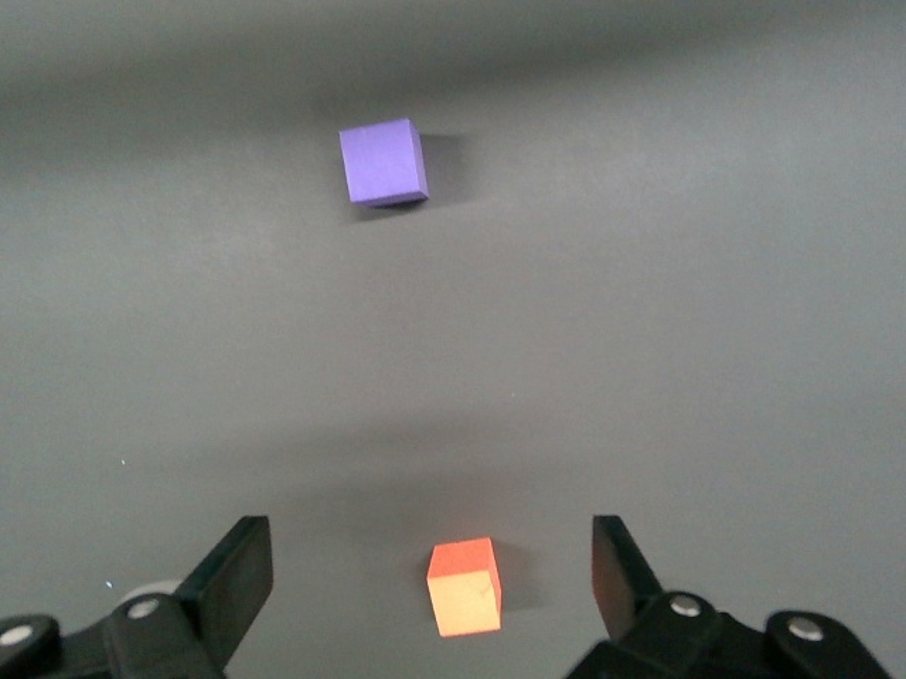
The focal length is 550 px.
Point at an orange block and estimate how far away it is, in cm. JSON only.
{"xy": [466, 587], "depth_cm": 51.6}
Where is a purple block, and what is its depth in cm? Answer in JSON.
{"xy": [381, 160], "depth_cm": 46.4}
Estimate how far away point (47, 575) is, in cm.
63.2
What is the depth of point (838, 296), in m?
0.502
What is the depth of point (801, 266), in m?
0.500
